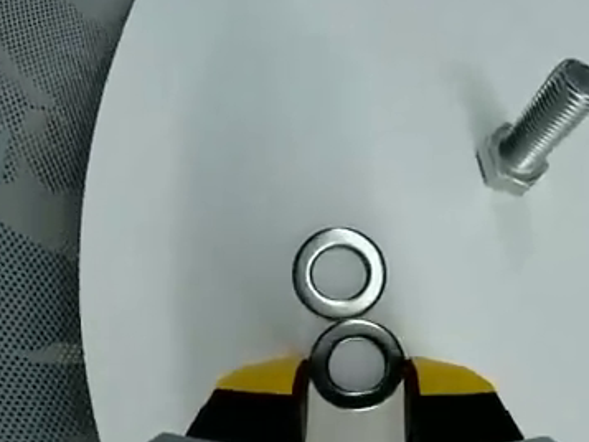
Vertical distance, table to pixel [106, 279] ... 0 mm
